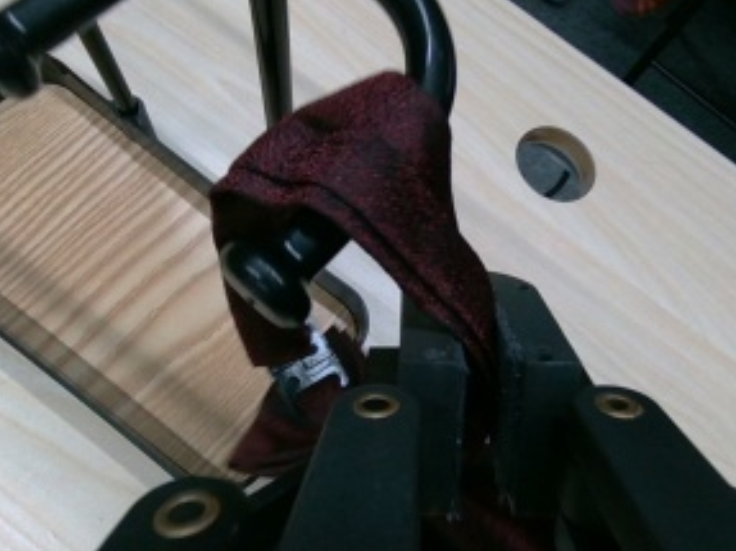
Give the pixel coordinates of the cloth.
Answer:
(385, 185)

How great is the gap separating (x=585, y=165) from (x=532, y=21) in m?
0.104

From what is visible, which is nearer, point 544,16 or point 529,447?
point 529,447

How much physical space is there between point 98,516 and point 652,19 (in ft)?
4.660

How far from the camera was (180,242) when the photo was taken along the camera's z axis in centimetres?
26.2

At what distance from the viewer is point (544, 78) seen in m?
0.340

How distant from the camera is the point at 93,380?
0.776ft

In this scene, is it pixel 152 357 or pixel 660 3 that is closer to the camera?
pixel 152 357

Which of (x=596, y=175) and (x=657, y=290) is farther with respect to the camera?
(x=596, y=175)

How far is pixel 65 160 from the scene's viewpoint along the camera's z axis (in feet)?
0.876

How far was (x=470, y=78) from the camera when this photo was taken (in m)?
0.331

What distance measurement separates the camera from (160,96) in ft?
0.973

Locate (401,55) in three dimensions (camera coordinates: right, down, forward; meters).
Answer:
(0.020, -0.129, 0.328)

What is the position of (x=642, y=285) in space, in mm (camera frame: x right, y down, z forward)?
(153, 6, 299)

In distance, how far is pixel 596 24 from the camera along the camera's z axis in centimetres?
119.2

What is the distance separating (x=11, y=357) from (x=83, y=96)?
0.122 meters

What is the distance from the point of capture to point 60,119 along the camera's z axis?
0.897 feet

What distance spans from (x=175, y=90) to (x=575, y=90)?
234 millimetres
